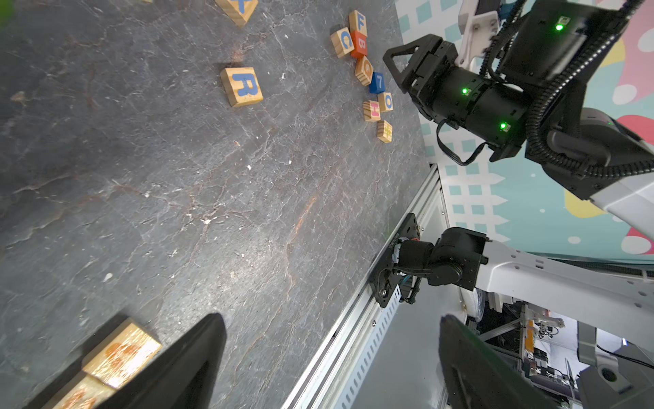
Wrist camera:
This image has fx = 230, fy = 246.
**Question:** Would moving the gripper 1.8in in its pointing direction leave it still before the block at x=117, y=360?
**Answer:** no

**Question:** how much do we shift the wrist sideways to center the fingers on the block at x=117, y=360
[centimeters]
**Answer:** 14.2cm to the left

